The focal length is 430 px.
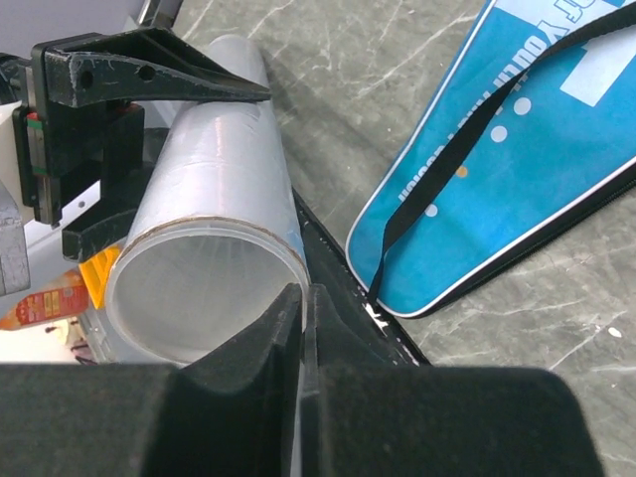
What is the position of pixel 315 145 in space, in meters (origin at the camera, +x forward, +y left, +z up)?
(0.443, 0.002, 0.095)

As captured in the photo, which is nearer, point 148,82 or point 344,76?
point 148,82

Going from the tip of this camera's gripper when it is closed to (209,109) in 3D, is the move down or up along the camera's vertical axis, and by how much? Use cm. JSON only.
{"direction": "up", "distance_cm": 8.7}

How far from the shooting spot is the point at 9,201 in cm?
16.4

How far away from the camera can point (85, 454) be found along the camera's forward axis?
0.096ft

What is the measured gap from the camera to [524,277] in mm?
327

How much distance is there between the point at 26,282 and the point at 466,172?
0.958ft

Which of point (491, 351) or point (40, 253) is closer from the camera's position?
point (491, 351)

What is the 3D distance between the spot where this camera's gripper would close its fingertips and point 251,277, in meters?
0.024

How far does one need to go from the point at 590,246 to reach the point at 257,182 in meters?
0.256

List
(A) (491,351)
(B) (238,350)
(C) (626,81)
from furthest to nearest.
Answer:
1. (A) (491,351)
2. (C) (626,81)
3. (B) (238,350)

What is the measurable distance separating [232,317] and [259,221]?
47 mm

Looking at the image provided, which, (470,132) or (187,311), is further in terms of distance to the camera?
(470,132)

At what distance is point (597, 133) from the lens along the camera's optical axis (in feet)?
0.907

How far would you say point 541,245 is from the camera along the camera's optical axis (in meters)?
0.317

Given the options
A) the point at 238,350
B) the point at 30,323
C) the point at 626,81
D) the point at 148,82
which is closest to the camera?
the point at 238,350

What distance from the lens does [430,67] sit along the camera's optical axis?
0.357 meters

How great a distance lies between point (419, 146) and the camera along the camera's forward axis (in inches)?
13.81

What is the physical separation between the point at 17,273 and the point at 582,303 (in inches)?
13.30

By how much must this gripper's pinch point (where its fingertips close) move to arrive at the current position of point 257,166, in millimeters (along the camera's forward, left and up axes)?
(23, 19, 47)

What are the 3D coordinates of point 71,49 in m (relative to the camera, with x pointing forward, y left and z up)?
(0.181, 0.105, 0.080)

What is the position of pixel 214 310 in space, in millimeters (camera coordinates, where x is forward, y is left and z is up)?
(160, 39, -27)

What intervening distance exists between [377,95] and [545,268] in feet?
0.672

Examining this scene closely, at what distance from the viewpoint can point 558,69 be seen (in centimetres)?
28.7

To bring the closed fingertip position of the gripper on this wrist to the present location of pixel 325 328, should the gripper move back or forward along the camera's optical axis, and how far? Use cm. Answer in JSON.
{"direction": "back", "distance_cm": 5.1}

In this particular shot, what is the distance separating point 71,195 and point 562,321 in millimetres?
336

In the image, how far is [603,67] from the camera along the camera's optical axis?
273 millimetres
